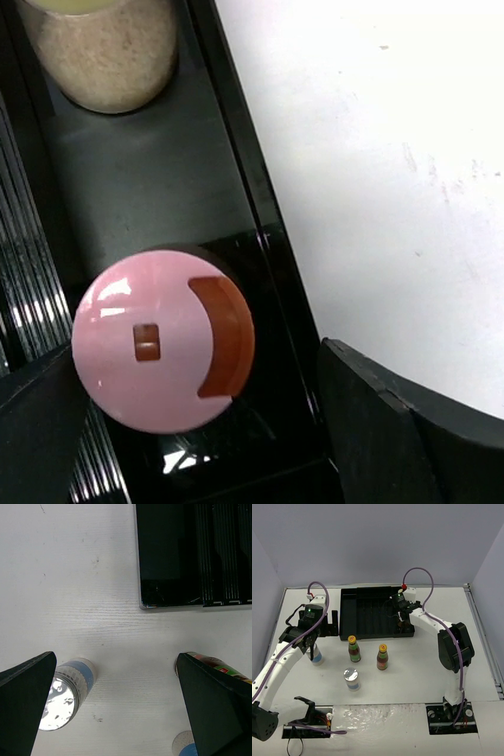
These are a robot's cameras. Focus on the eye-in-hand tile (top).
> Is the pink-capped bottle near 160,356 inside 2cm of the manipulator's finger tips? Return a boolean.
false
